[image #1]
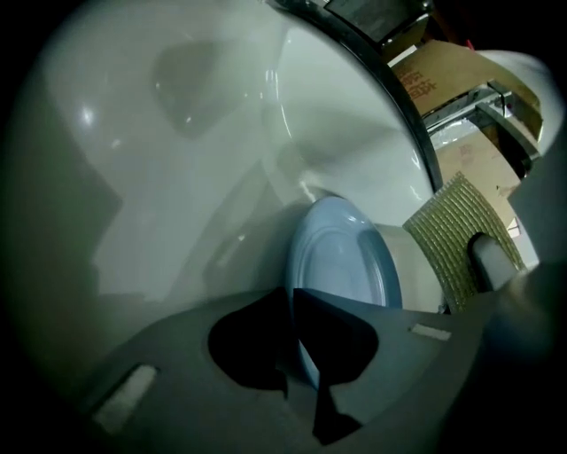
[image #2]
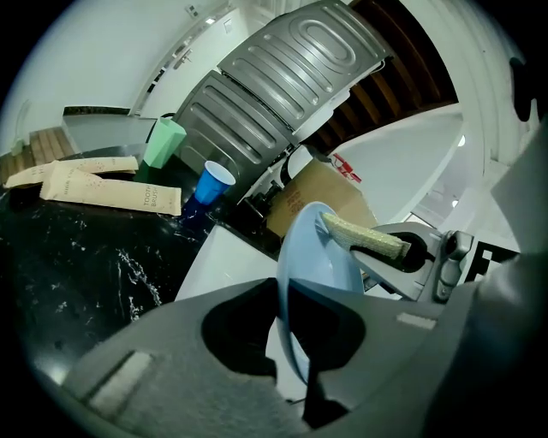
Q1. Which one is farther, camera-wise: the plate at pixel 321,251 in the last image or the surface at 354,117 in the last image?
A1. The surface at 354,117 in the last image

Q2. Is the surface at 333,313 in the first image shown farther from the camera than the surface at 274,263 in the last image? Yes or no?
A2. No

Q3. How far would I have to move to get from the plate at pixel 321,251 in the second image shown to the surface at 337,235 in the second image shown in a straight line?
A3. 31 mm

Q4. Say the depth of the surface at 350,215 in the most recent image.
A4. 395 mm

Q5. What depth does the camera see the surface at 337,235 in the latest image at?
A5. 163 mm

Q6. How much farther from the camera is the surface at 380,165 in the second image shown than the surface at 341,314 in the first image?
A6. 958 mm

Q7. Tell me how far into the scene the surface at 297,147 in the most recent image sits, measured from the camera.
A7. 1285 mm

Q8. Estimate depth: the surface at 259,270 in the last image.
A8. 339 mm

